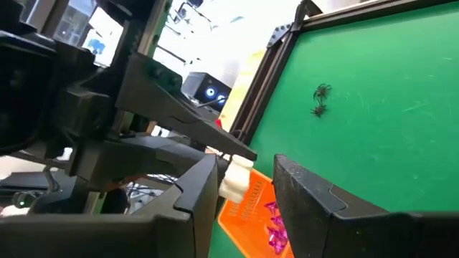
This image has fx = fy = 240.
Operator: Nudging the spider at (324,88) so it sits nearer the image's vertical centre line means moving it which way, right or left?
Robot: left
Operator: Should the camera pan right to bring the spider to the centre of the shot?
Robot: yes
